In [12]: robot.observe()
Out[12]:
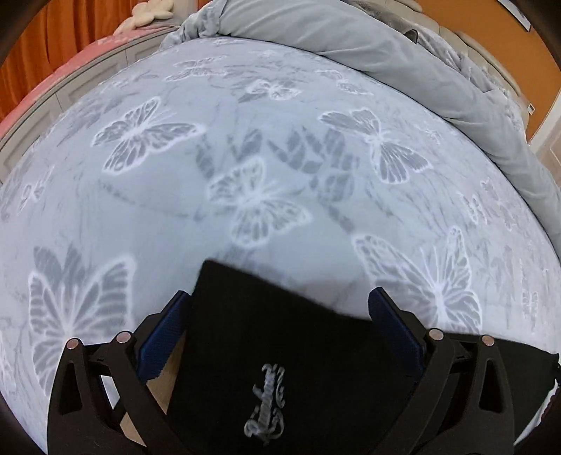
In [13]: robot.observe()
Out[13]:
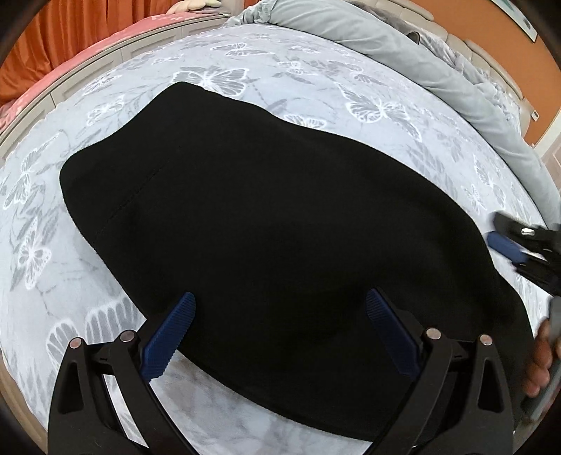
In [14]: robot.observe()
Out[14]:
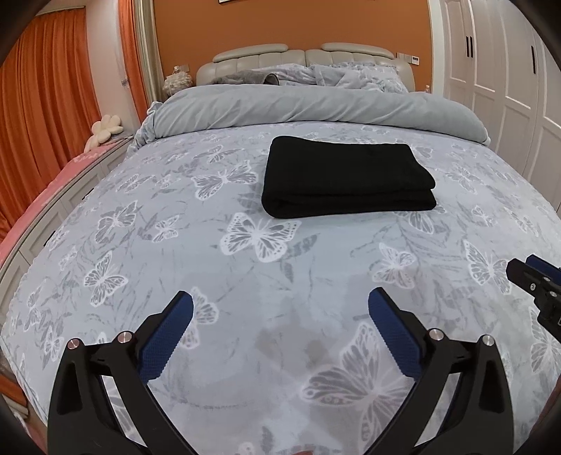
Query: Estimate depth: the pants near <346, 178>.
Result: About 0.316m from the camera.
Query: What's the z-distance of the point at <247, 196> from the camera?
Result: It's roughly 0.396m from the lens.
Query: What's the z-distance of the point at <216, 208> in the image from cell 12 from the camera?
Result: It's about 0.142m away.
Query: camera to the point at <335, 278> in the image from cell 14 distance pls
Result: It's about 0.243m away.
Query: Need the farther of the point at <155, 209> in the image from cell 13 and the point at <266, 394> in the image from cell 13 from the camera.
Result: The point at <155, 209> in the image from cell 13 is further.
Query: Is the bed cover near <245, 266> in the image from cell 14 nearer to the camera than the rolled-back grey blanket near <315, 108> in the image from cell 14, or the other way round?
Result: Looks like the bed cover.
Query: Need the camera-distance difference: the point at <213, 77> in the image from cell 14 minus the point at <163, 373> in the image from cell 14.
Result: It's 1.227m deeper.
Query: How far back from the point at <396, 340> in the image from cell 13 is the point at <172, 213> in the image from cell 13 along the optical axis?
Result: The point at <172, 213> in the image from cell 13 is farther by 0.059m.
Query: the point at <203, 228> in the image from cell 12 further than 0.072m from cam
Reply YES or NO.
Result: YES
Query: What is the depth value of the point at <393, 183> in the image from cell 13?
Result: 0.156m from the camera.
